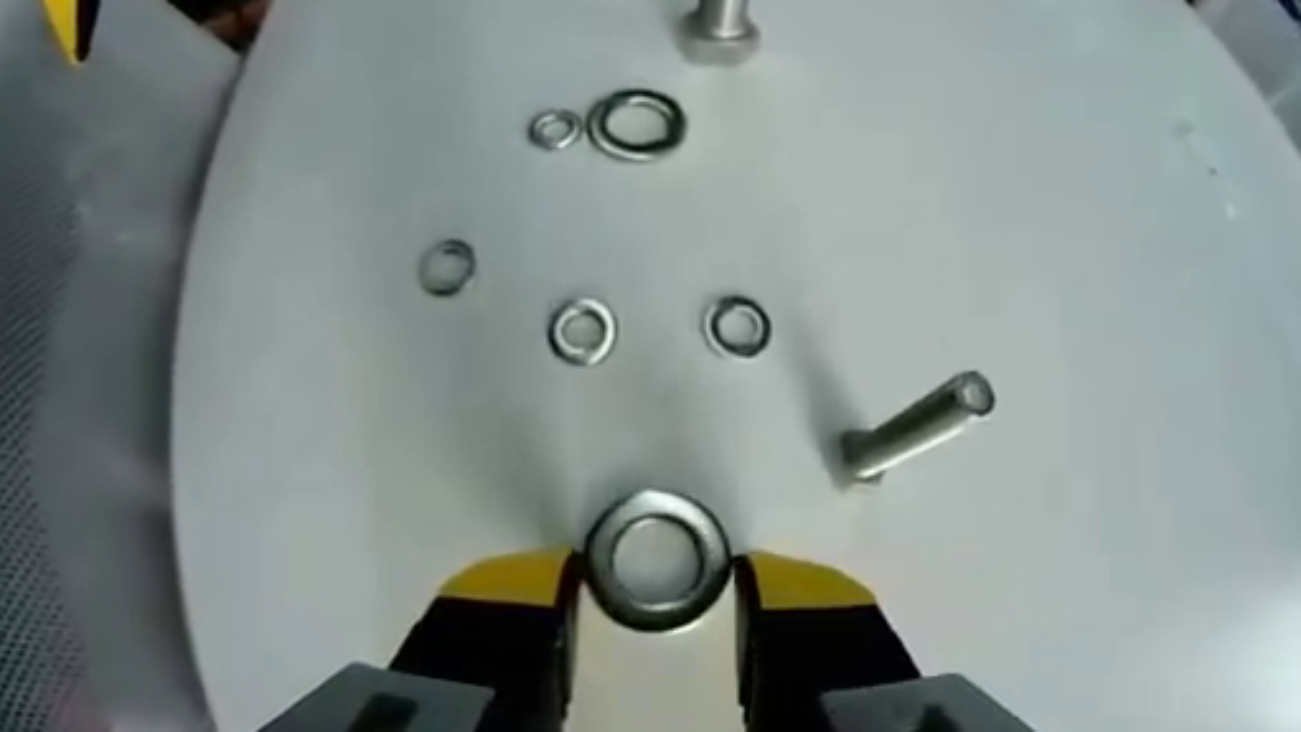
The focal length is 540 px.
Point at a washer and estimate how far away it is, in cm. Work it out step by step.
Position in the image: (649, 100)
Edge pixels: (588, 125), (687, 125)
Size in pixels = 687 - 588 = 99 px
True size: about 3.4 cm
Depth = focal length * true size / size in pixels = 540 * 3.4 / 99 = 18.5 cm
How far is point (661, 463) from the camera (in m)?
0.131
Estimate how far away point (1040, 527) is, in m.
0.118
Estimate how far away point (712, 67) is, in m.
0.194
